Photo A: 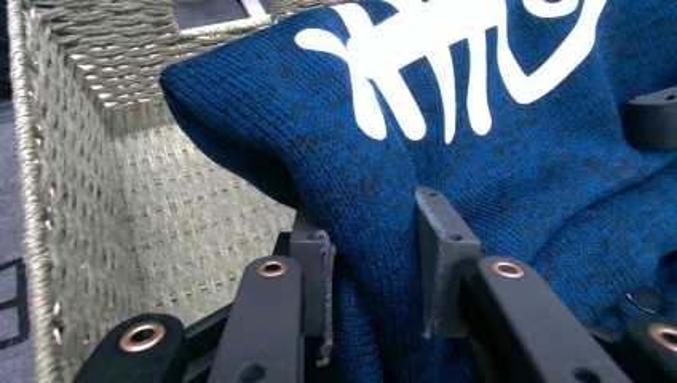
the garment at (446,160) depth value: 10.5 cm.
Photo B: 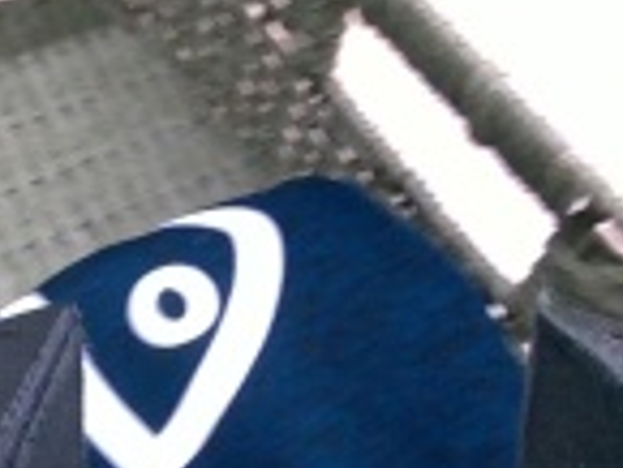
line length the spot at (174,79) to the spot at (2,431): 29.3 cm.
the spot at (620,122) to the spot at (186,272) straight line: 22.7 cm.
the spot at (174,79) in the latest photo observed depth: 35.6 cm.
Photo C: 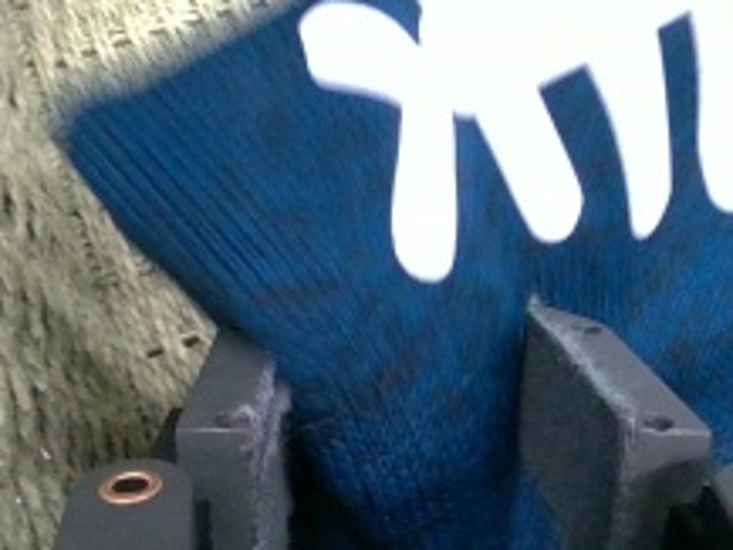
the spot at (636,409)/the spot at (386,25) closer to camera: The spot at (636,409).
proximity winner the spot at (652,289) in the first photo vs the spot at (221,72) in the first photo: The spot at (221,72) in the first photo.
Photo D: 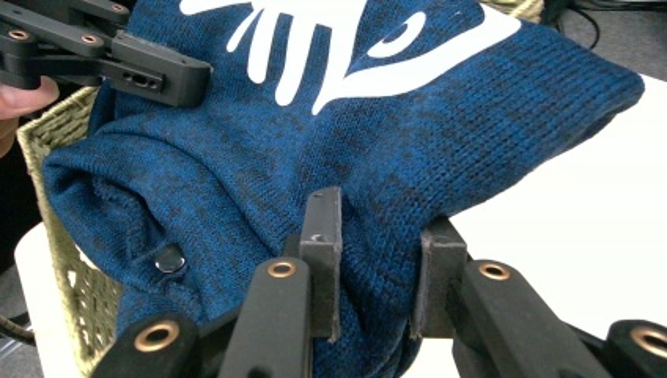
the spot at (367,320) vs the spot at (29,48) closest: The spot at (367,320).
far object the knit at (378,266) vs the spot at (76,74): The spot at (76,74).
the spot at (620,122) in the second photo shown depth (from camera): 38.6 cm.
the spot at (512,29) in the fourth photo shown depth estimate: 7.9 cm.
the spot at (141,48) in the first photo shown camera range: 28.4 cm.
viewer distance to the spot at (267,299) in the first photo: 6.2 cm.
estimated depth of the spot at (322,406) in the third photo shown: 9.1 cm.
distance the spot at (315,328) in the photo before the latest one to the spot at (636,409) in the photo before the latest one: 3.9 cm.
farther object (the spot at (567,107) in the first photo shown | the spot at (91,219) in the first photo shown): The spot at (91,219) in the first photo shown.
